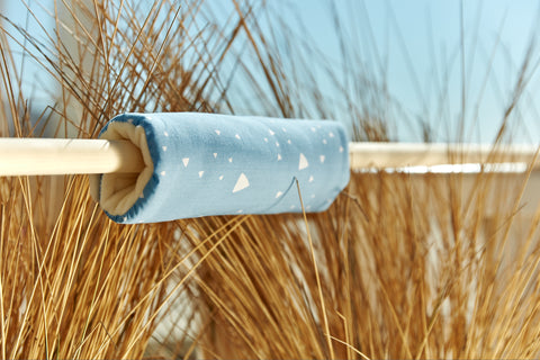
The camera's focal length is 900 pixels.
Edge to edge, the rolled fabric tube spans 10.0 cm.
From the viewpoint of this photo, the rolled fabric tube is 90.1 cm away.
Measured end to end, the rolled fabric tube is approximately 26.0 cm.
